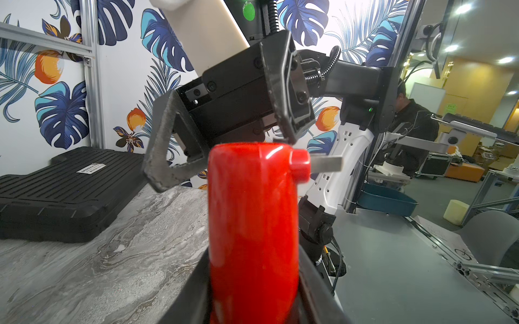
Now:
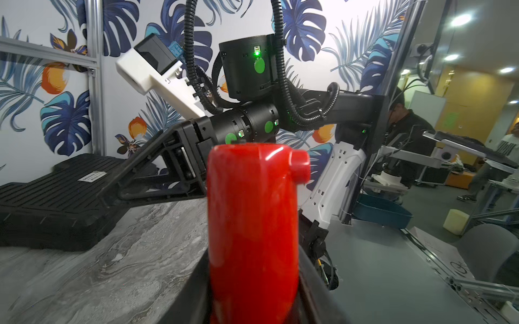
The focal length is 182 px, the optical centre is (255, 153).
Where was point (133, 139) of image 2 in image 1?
[132, 131]
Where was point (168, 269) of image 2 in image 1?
[172, 259]
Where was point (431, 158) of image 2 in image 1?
[438, 144]
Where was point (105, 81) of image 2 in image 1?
[102, 71]
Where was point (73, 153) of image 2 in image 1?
[70, 146]
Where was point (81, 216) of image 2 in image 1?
[81, 207]
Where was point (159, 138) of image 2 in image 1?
moved
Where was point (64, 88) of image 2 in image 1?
[58, 77]
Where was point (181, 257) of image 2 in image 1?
[185, 247]
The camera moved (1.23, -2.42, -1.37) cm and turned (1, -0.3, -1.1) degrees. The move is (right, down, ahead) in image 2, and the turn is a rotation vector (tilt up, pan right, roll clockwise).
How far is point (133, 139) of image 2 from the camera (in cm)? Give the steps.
In image 1: (132, 131)
Lens distortion: small
Corrected for the turn = (132, 131) rotated by (-1, 0.3, 1.1) degrees = (134, 132)
Parallax in y = 132 - 139 = -7 px, too small to triangulate
Depth by eye ~ 70.8 cm
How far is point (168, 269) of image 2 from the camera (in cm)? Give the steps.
In image 1: (172, 259)
Lens distortion: small, but non-square pixels can throw off triangulation
Depth by eye ~ 41.5 cm
